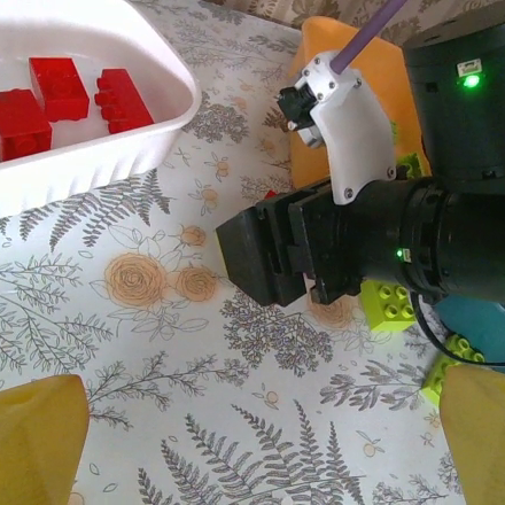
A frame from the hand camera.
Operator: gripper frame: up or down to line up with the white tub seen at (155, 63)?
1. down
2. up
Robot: 2
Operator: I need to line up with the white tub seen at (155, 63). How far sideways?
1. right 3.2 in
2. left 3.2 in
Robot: 2
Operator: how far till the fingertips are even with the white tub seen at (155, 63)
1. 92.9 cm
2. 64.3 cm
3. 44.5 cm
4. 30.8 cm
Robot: 4
